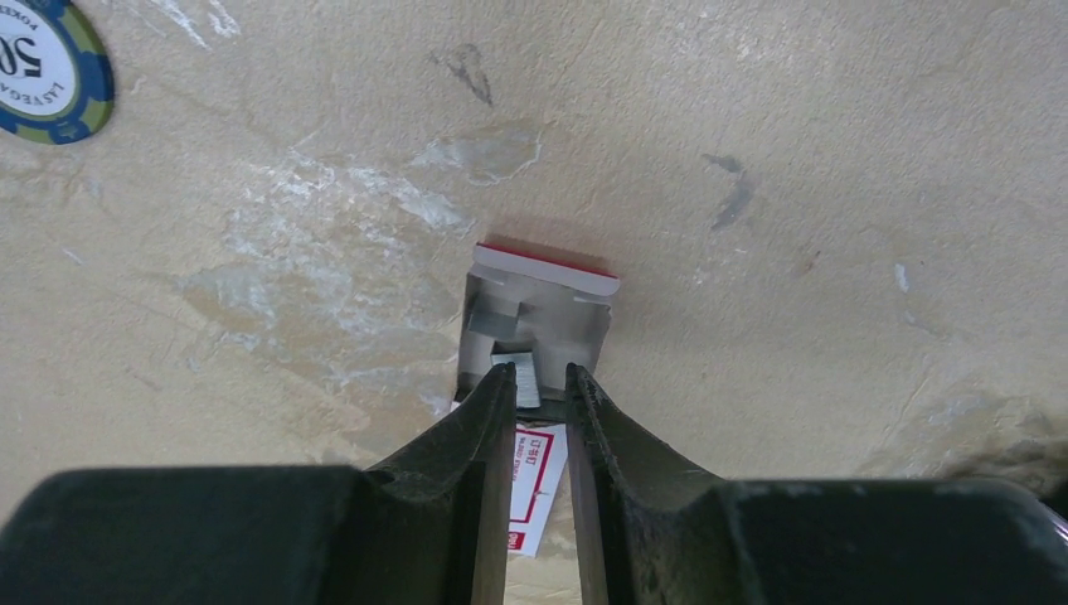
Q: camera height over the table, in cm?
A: It's 13.6 cm up.
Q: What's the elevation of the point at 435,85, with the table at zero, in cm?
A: Its height is 0.0 cm.
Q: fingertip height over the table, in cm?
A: I'd estimate 2.3 cm.
